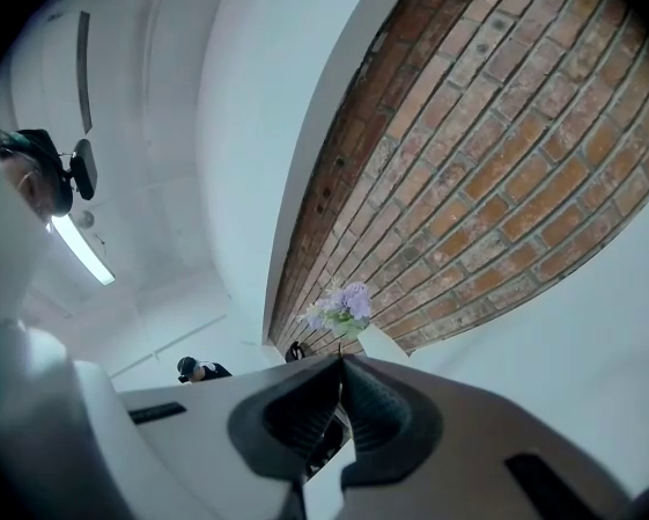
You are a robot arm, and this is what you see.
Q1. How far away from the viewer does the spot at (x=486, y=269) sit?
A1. Its depth is about 12.3 in.

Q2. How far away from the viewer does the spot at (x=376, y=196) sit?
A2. Its depth is about 18.8 in.

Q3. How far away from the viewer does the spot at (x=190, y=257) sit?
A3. Its depth is about 97.5 in.

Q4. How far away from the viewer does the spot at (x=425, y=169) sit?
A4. Its depth is about 13.9 in.

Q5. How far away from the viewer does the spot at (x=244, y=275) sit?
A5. Its depth is about 53.5 in.

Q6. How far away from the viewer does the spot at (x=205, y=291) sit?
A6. Its depth is about 103.7 in.

